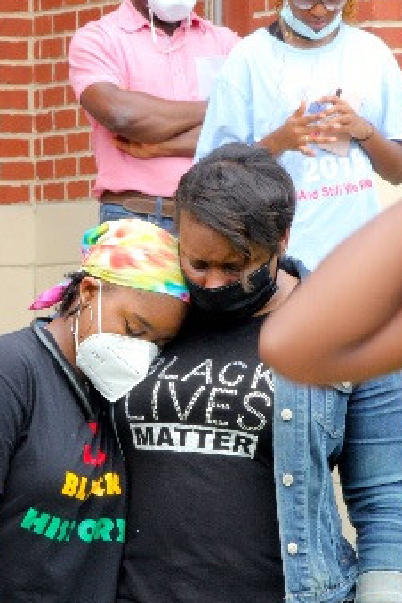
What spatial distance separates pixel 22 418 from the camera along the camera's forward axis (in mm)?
6020

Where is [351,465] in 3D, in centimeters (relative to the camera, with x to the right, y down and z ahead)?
(30, 32, 629)

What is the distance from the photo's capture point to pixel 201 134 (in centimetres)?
950

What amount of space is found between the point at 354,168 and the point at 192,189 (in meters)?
3.42

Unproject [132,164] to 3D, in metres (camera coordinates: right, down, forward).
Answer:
(-0.23, -0.47, 10.81)

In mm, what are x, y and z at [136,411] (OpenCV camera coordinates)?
(-124, 210, 6052)

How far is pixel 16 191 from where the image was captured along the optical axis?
14.6 m

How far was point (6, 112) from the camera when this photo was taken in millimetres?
14522

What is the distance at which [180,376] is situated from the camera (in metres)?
6.02

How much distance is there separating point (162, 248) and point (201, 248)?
182 mm

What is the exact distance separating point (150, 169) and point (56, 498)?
481 cm

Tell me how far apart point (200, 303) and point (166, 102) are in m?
4.63

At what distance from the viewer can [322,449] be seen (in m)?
6.02

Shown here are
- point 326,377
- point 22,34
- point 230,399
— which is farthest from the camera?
point 22,34

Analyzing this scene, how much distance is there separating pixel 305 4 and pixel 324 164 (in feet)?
1.56

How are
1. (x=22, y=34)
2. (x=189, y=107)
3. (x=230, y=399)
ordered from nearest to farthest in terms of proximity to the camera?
(x=230, y=399)
(x=189, y=107)
(x=22, y=34)

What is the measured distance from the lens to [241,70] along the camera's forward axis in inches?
371

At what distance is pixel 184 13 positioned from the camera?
10764 mm

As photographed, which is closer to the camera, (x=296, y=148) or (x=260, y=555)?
(x=260, y=555)

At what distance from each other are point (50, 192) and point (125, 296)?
27.6 feet

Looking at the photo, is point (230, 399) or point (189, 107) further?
point (189, 107)

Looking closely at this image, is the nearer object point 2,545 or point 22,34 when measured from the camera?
point 2,545

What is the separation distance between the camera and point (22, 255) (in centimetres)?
1458
